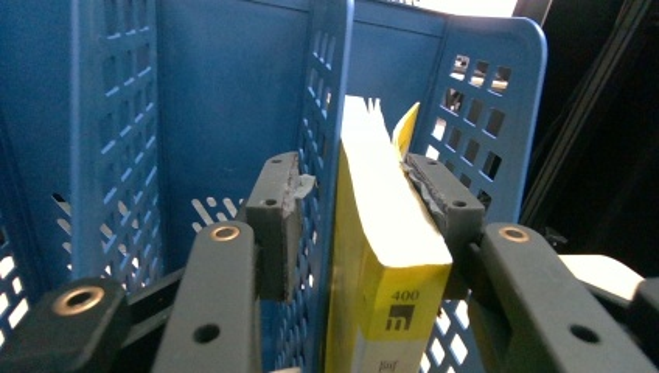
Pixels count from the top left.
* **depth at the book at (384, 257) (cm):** 7.2
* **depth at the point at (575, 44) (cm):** 124.7
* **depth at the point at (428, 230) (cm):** 7.9
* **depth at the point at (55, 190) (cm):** 20.7
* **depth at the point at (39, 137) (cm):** 19.3
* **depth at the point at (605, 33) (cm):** 118.5
